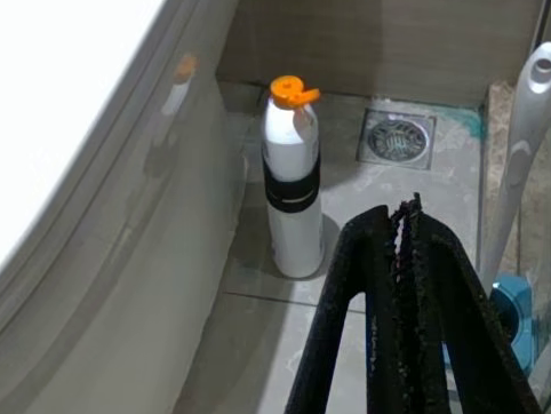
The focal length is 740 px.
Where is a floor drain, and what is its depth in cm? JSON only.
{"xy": [397, 132], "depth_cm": 96.7}
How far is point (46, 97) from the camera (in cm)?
40.9
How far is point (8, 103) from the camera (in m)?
0.408
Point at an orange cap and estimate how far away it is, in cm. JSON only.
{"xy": [290, 97], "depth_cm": 64.1}
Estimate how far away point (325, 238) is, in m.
0.864
